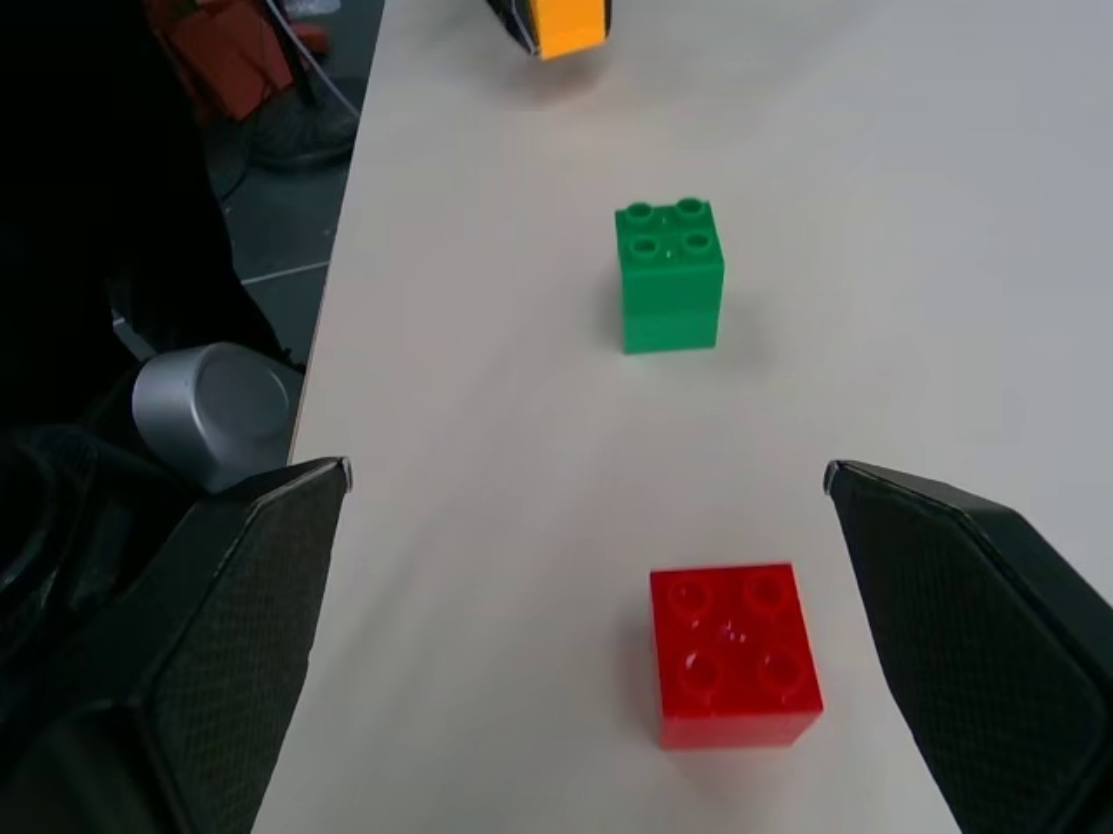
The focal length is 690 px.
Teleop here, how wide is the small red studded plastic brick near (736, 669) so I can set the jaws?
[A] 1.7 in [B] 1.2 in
B
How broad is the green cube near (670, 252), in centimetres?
2.8 cm
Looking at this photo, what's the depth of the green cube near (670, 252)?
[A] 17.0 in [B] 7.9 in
B
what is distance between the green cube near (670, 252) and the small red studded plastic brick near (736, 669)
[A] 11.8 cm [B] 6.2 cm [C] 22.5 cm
A
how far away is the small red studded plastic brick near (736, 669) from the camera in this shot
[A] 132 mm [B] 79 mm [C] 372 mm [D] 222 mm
A
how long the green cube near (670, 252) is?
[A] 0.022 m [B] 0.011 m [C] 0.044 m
C
